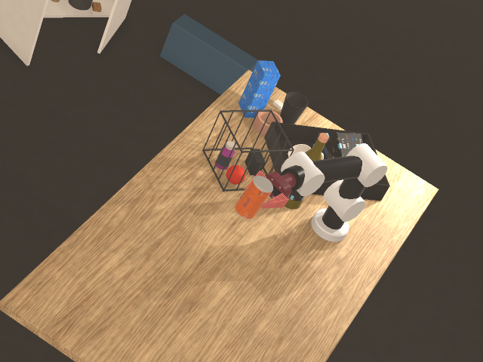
what depth is the box at pixel column 259, row 87 at
Give it in feet. Leave out the unit. -> 13.4
Tell me the distance from the viewpoint to the can at pixel column 253, row 197. Give it in feet. Leave out the unit. -> 11.1
Depth ordering question: the cup at pixel column 293, row 107 in front of pixel column 35, row 283 relative to the camera? -> no
Give me the range from the camera to pixel column 175, row 29. Give it in feet. Leave out the unit. -> 18.7
